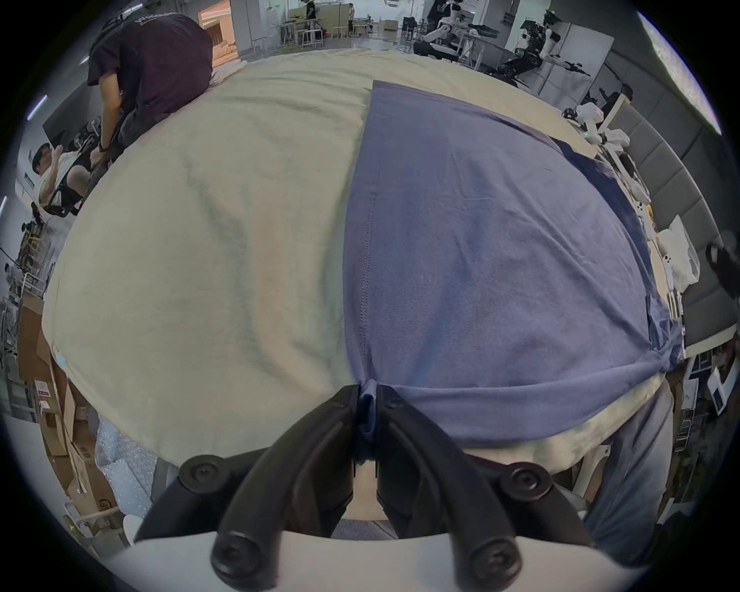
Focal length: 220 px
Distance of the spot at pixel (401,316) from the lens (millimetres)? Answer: Close to 145 millimetres.
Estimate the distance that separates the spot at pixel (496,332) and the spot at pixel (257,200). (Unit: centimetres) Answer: Best guess: 21.5 centimetres.
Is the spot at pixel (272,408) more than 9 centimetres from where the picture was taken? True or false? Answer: true
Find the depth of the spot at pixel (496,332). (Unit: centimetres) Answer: I'd estimate 14.6 centimetres.
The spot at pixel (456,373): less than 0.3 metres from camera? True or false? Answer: true
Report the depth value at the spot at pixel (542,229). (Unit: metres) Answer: It's 0.169 metres away.
